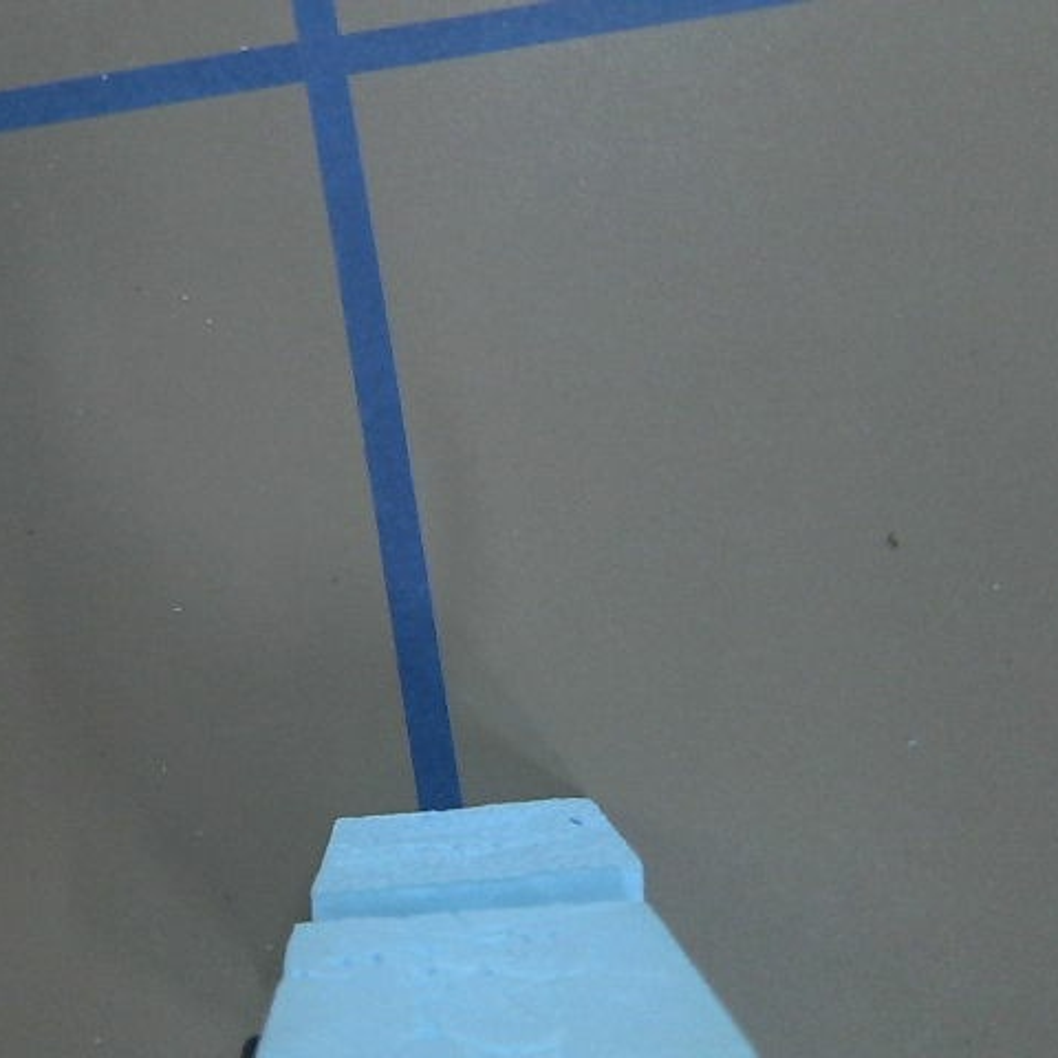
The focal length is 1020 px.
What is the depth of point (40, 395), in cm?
24.1
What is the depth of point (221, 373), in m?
0.241
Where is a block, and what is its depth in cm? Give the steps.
Pixel: (530, 854)
Opposite edges: (322, 867), (628, 847)
Span in the image = √((628 − 322)² + (867 − 847)²) = 307 px
True span ≈ 5.6 cm
Distance from the camera = focal length × true span / span in the image = 1020 × 5.6 / 307 = 18.6 cm
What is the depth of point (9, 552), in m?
0.239
